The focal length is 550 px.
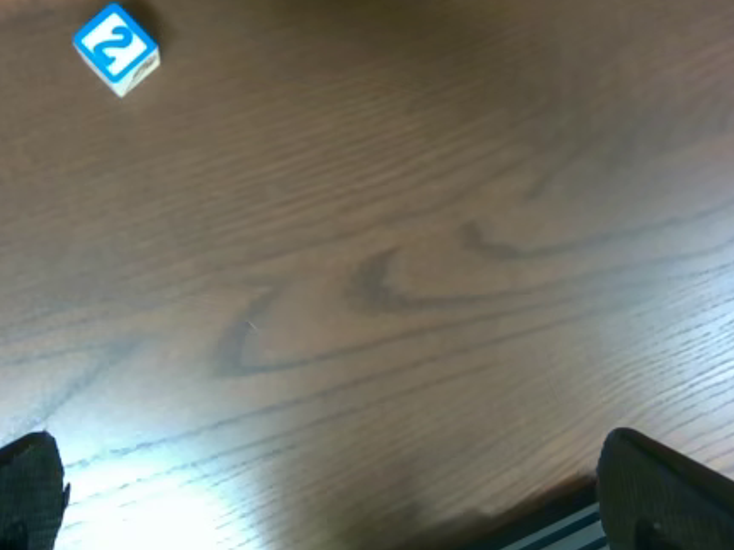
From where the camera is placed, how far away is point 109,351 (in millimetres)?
299

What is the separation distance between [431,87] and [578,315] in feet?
0.605

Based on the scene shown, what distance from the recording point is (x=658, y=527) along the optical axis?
0.260 ft

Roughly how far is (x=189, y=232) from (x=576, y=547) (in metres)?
0.322

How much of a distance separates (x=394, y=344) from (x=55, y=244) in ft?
0.675

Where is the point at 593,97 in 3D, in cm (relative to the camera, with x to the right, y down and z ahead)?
(15.1, -11.9, 38.2)

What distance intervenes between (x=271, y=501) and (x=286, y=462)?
0.085 ft

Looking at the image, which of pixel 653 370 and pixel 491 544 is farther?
pixel 653 370

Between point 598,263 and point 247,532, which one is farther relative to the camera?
point 598,263

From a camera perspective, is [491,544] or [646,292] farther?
[646,292]

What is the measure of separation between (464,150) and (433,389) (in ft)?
0.505

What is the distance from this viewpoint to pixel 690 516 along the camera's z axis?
0.072 m

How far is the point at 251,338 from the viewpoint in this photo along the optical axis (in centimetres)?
32.3

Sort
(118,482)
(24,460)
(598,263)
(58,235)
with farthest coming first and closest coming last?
1. (598,263)
2. (118,482)
3. (58,235)
4. (24,460)

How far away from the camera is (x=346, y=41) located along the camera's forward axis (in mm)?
327

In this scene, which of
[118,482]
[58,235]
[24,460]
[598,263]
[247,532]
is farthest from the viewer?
[598,263]

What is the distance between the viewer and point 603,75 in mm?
383

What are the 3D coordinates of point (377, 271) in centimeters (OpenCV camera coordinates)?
(0.6, -0.2, 34.4)

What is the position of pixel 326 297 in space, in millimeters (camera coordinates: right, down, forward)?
(-25, 13, 336)

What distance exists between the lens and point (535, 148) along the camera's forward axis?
14.63 inches

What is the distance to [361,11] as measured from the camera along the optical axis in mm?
328

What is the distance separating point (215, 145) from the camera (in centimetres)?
30.8
